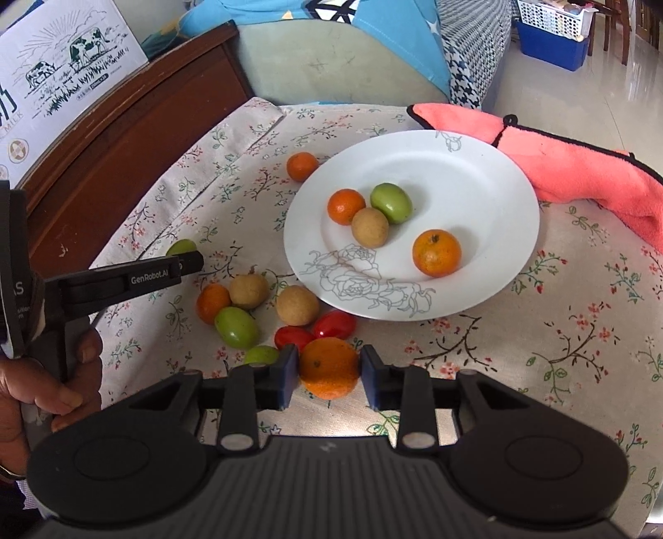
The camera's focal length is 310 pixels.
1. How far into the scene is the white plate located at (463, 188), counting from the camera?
9.0 inches.
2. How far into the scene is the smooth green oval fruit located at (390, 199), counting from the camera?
8.4 inches.
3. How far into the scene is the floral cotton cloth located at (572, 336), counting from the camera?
5.9 inches.
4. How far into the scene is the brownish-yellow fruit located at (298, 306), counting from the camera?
7.7 inches.
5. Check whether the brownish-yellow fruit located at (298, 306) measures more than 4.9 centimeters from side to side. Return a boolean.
False
